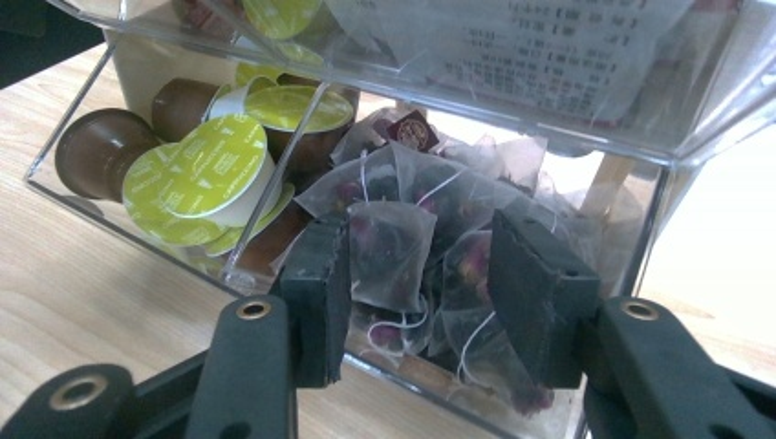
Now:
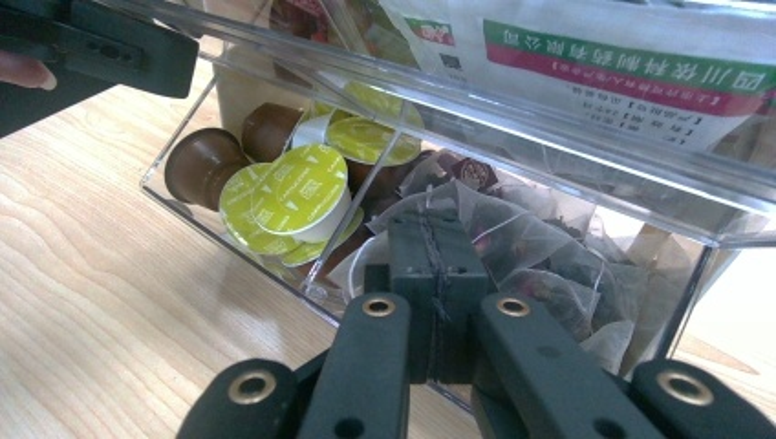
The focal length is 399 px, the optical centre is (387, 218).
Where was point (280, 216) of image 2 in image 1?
[192, 197]
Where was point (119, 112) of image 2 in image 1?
[20, 112]
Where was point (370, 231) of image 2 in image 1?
[302, 208]
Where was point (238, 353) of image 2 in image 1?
[167, 363]
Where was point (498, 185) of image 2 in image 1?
[440, 147]
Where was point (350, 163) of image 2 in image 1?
[271, 132]
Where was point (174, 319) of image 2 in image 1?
[90, 334]
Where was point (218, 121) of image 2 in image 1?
[123, 103]
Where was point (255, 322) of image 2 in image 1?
[187, 327]
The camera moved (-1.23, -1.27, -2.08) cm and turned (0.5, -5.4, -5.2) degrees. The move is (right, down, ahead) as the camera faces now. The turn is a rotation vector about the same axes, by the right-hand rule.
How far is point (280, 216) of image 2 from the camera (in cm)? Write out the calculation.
Same point in image 1: (192, 197)
Lens distortion: small
Without the rotation = (192, 197) rotated by (-0.5, 5.4, 5.2) degrees = (239, 186)
Parallax in x = 239 - 280 = -41 px
Pixels from centre = 239 - 387 = -148 px
Depth = (focal length * move right - pixels from centre * move ahead) / parallax = (399 * (-1.23) - (-148) * (-2.08)) / (-41) = (-490.77 - 307.84) / (-41) = -798.61 / (-41) = 19.5 cm
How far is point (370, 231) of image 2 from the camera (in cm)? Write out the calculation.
Same point in image 1: (302, 208)
Lens distortion: small
Without the rotation = (302, 208) rotated by (-0.5, 5.4, 5.2) degrees = (342, 206)
Parallax in x = 342 - 370 = -28 px
Pixels from centre = 342 - 387 = -45 px
Depth = (focal length * move right - pixels from centre * move ahead) / parallax = (399 * (-1.23) - (-45) * (-2.08)) / (-28) = (-490.77 - 93.6) / (-28) = -584.37 / (-28) = 20.9 cm
